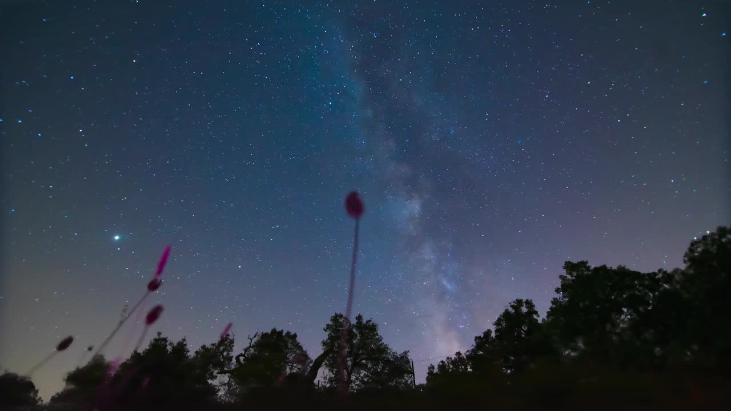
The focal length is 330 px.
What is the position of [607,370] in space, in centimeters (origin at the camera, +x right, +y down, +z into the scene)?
(983, 668, 1335)

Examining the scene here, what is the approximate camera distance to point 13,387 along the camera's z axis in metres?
18.1

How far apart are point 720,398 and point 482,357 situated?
95.1ft

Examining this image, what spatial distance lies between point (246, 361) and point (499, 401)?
30414 mm

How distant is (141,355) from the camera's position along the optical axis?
1925 centimetres

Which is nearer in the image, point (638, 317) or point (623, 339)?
point (623, 339)

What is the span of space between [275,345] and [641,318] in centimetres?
3427

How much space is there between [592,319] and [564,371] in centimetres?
1710

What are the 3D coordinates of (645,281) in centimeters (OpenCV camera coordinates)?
(2030, 550, 2391)

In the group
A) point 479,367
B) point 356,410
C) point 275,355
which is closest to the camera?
point 356,410

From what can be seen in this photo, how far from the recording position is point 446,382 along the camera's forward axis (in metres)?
12.5

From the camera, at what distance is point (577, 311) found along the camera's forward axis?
85.2 feet

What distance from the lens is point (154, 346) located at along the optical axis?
76.2 feet

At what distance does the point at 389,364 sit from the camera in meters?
38.9

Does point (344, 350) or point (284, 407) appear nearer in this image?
point (284, 407)

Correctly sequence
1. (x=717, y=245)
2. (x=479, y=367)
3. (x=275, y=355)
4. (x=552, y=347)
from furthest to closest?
(x=275, y=355), (x=552, y=347), (x=717, y=245), (x=479, y=367)

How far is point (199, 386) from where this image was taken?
14344 mm

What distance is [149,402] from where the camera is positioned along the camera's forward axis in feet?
45.2

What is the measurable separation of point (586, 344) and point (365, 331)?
2336cm

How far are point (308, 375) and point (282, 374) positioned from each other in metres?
5.23

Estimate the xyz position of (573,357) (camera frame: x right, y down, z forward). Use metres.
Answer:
(13.31, 9.72, 21.11)

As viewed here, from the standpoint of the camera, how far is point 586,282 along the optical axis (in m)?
26.6

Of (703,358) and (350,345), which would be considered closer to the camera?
(703,358)
